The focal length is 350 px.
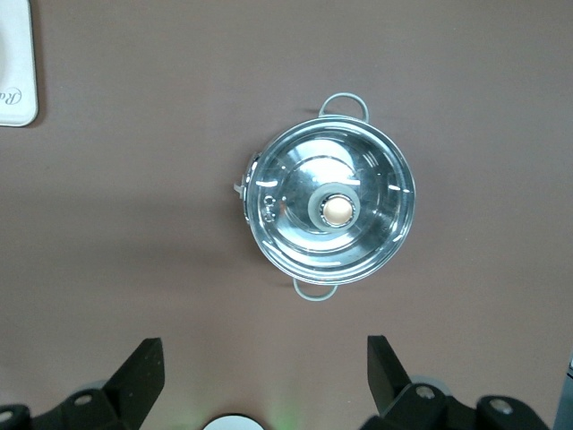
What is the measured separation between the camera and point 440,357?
0.695m

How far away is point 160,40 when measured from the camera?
0.564 metres

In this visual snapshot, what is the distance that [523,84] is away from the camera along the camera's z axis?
0.598 meters

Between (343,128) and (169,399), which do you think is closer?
(343,128)

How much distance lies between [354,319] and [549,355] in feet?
1.365

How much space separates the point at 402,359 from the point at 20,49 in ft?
2.866

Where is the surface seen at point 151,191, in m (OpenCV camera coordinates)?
(-0.242, -0.044, 0.611)

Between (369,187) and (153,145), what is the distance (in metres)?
0.373

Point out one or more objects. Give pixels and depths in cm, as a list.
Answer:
- pot (329, 212): 44.3 cm

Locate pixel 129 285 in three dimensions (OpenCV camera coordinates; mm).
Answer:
(-297, 128, 642)

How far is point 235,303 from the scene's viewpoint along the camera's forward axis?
2.154 feet

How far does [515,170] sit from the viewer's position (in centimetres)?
62.7

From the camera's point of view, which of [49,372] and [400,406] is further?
[49,372]

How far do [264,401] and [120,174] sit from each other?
52.2 centimetres

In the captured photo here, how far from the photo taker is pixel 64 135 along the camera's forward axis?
0.587 metres

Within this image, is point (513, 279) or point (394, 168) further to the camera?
point (513, 279)

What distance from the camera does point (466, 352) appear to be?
0.695m

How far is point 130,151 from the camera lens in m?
0.597
